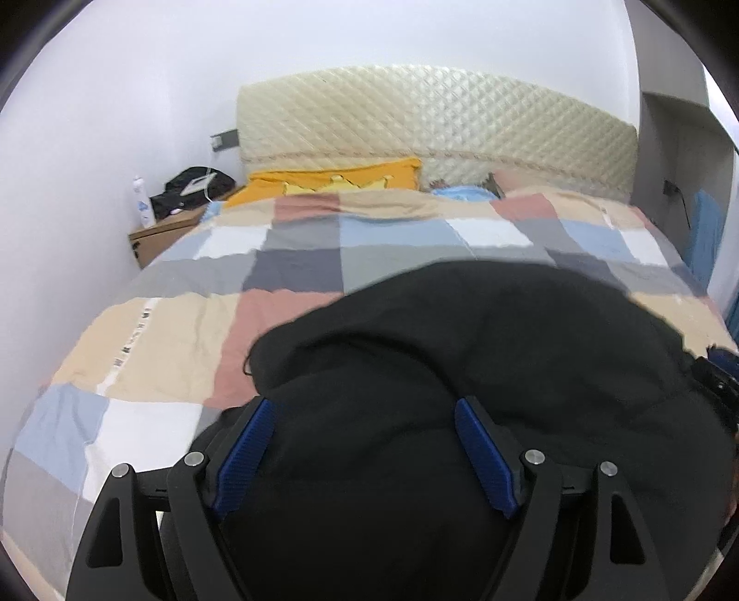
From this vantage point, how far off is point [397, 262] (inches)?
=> 20in or so.
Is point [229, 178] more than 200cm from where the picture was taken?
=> no
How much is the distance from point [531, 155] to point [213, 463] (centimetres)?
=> Approximately 119cm.
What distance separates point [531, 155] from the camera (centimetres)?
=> It's roughly 79cm from the lens.
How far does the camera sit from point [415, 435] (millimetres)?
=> 108mm.
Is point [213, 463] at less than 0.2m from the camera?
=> yes
